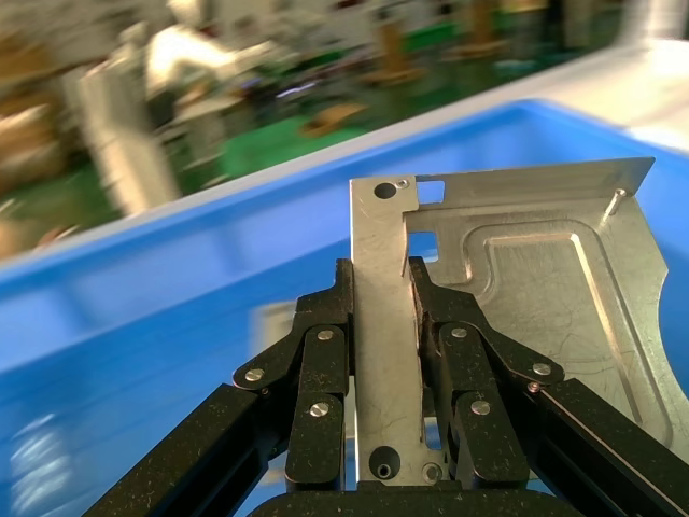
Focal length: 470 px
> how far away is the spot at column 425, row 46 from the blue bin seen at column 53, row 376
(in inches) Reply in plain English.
distance from the blue bin seen at column 53, row 376 to the spot at column 425, row 46 is roughly 155.6 inches
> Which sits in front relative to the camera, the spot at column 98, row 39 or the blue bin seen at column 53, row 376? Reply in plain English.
Weighing the spot at column 98, row 39 against the blue bin seen at column 53, row 376 for camera distance, the nearer is the blue bin seen at column 53, row 376.
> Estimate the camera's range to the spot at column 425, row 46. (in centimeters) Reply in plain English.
Along the camera's viewing axis, the spot at column 425, row 46 is 376.7 centimeters out.
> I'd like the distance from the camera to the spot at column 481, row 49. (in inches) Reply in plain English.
From the lens, the spot at column 481, row 49 is about 146.9 inches away.
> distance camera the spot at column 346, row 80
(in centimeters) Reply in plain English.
Along the camera's viewing axis, the spot at column 346, row 80 is 376.8 centimeters out.
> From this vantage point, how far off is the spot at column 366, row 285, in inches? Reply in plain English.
In this image, the depth of the spot at column 366, row 285 is roughly 6.2 inches.
